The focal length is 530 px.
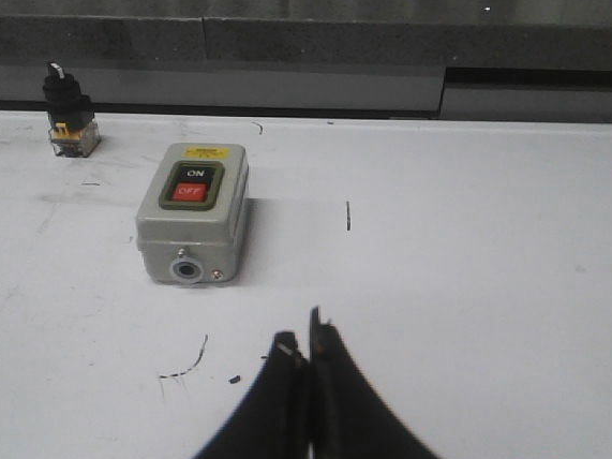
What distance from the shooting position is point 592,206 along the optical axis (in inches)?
15.98

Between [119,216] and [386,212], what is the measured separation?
19.8 cm

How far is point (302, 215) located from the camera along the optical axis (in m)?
0.395

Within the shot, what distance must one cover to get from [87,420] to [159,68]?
0.350 metres

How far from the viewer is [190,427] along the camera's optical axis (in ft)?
0.834

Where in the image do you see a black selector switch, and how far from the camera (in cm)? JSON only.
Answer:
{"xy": [68, 113], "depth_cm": 43.3}

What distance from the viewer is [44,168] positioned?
44.0 cm

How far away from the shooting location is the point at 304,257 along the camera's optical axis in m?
0.355

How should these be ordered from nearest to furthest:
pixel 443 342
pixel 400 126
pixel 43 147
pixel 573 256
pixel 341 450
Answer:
pixel 341 450
pixel 443 342
pixel 573 256
pixel 43 147
pixel 400 126

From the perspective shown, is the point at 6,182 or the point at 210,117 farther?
the point at 210,117

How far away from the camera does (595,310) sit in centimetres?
31.9

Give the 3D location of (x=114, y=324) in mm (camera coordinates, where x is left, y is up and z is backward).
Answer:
(111, -55, -304)

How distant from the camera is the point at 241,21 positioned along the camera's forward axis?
464 millimetres

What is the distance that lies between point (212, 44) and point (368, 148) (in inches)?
6.66

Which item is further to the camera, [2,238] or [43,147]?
[43,147]

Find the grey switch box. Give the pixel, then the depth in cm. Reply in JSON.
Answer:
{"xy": [192, 210], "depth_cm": 30.9}

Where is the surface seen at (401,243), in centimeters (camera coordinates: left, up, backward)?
(-6.6, -1.0, -36.8)

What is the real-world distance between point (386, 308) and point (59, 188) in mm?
275

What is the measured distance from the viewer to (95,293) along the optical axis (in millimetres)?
325
